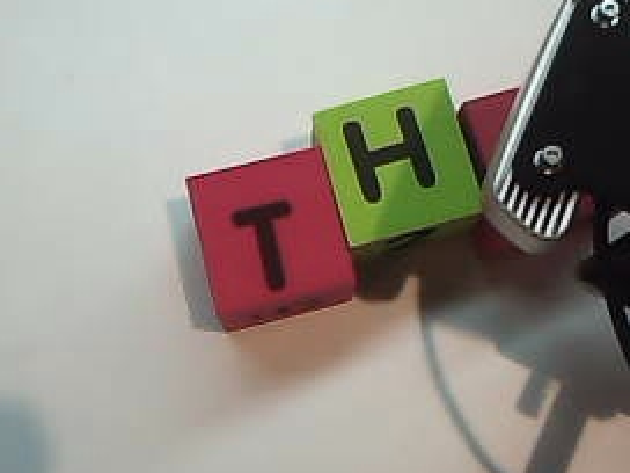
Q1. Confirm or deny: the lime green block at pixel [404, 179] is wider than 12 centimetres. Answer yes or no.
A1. no

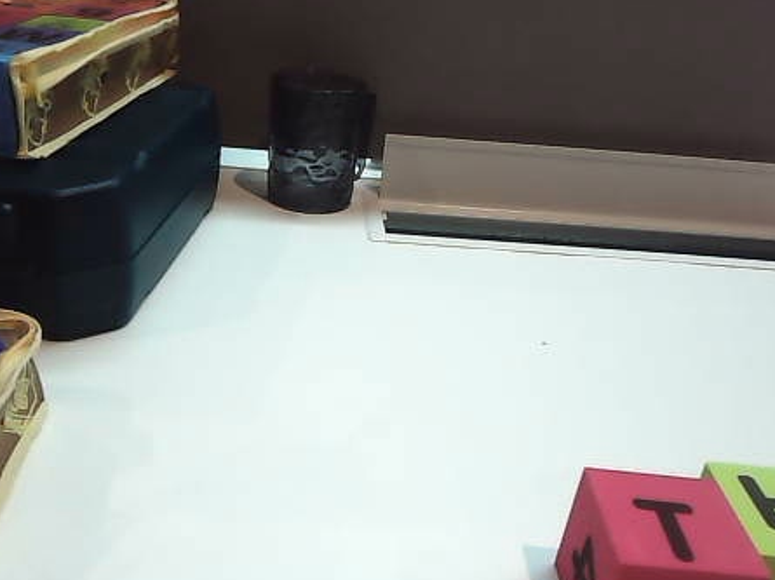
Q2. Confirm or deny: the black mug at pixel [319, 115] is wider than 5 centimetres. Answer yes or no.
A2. yes

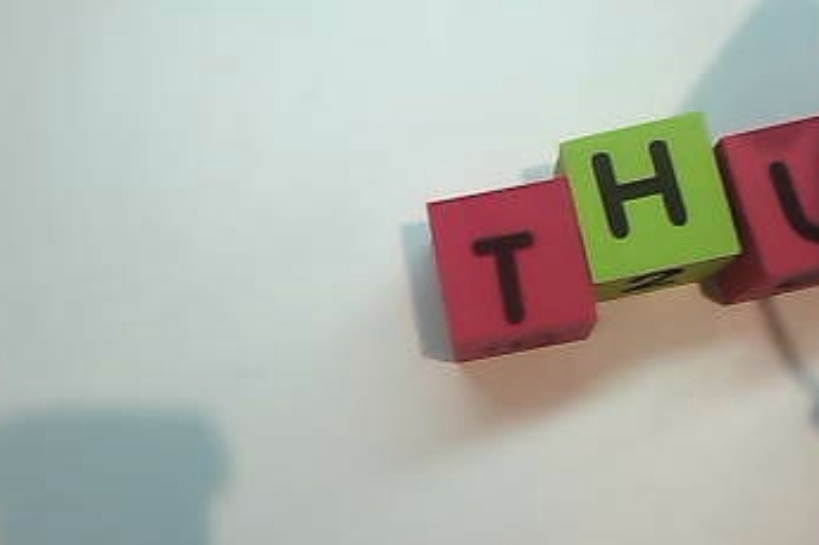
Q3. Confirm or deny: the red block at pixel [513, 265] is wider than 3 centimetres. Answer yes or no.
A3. yes

